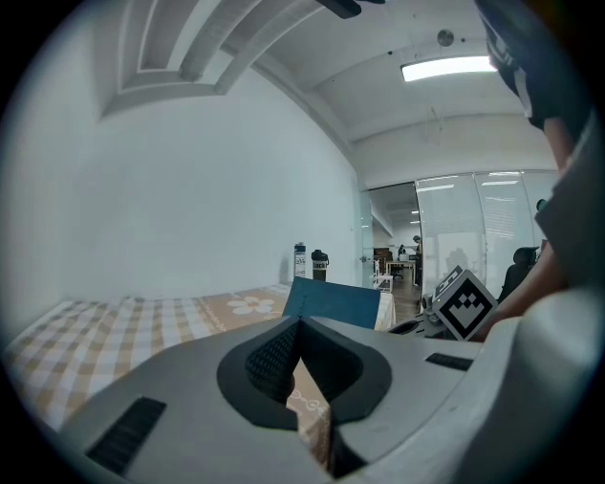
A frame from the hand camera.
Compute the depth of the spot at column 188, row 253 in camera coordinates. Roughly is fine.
49 cm.
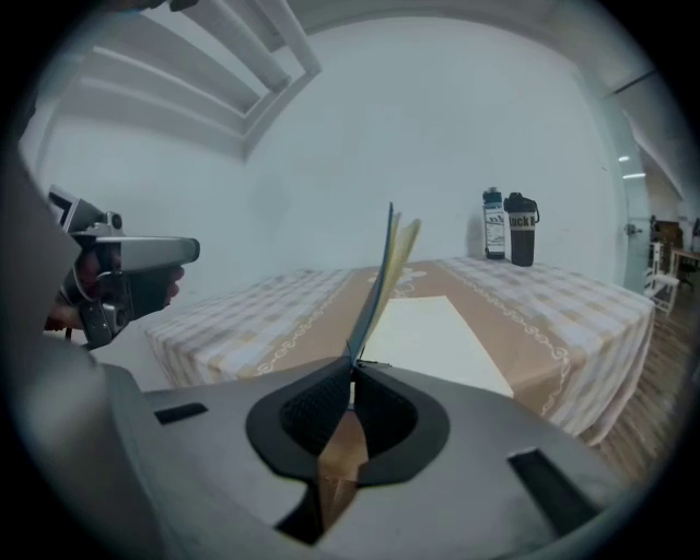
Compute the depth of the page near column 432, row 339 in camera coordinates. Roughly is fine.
18 cm.
